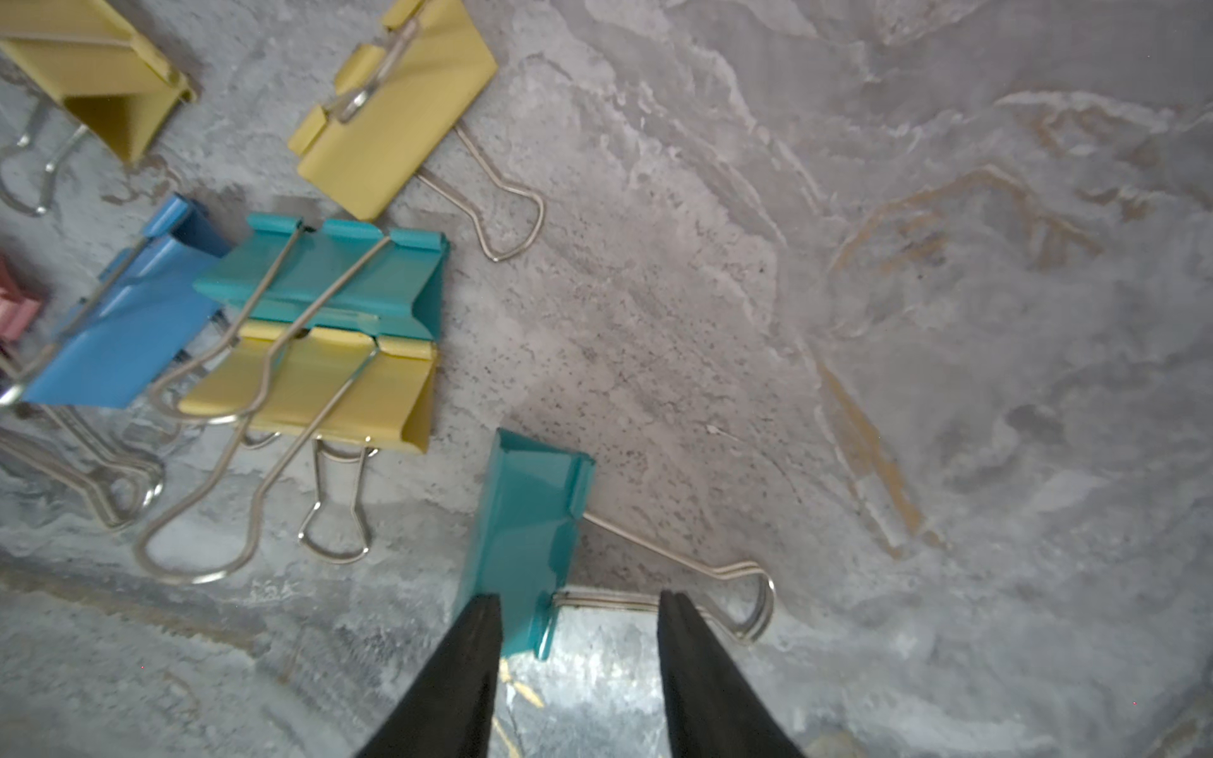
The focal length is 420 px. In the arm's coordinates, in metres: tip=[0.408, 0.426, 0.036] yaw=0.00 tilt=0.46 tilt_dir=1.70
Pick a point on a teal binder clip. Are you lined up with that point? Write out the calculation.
Teal binder clip: pixel (532, 525)
Spot straight below the gripper: (589, 572)
Offset right in the picture ≈ -0.013 m
Offset up in the picture ≈ 0.018 m
Picture right, in the arm's axes = (cos(yaw), sin(yaw)) = (cos(0.00), sin(0.00)) = (1.000, 0.000)
Picture up, in the arm's axes = (-sin(yaw), cos(yaw)) = (0.000, 1.000)
Move = offset right × picture right + offset up × picture up = -0.013 × (1.000, 0.000) + 0.018 × (0.000, 1.000) = (-0.013, 0.018) m
Goal = tip + move = (0.408, 0.426) + (-0.013, 0.018) = (0.395, 0.444) m
Length of the move = √((-0.013)² + 0.018²) = 0.022 m
Lined up (within 0.02 m)? 0.022 ≥ 0.02, so no
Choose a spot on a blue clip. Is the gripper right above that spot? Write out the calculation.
Blue clip: pixel (131, 328)
Spot straight below the gripper: (589, 572)
Offset right in the picture ≈ -0.115 m
Offset up in the picture ≈ 0.060 m
Picture right, in the arm's axes = (cos(yaw), sin(yaw)) = (cos(0.00), sin(0.00)) = (1.000, 0.000)
Picture up, in the arm's axes = (-sin(yaw), cos(yaw)) = (0.000, 1.000)
Move = offset right × picture right + offset up × picture up = -0.115 × (1.000, 0.000) + 0.060 × (0.000, 1.000) = (-0.115, 0.060) m
Goal = tip + move = (0.408, 0.426) + (-0.115, 0.060) = (0.293, 0.486) m
Length of the move = √((-0.115)² + 0.060²) = 0.130 m
Lined up (within 0.02 m)? 0.130 ≥ 0.02, so no
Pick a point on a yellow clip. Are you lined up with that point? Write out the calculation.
Yellow clip: pixel (314, 386)
Spot straight below the gripper: (589, 572)
Offset right in the picture ≈ -0.064 m
Offset up in the picture ≈ 0.047 m
Picture right, in the arm's axes = (cos(yaw), sin(yaw)) = (cos(0.00), sin(0.00)) = (1.000, 0.000)
Picture up, in the arm's axes = (-sin(yaw), cos(yaw)) = (0.000, 1.000)
Move = offset right × picture right + offset up × picture up = -0.064 × (1.000, 0.000) + 0.047 × (0.000, 1.000) = (-0.064, 0.047) m
Goal = tip + move = (0.408, 0.426) + (-0.064, 0.047) = (0.344, 0.473) m
Length of the move = √((-0.064)² + 0.047²) = 0.079 m
Lined up (within 0.02 m)? 0.079 ≥ 0.02, so no
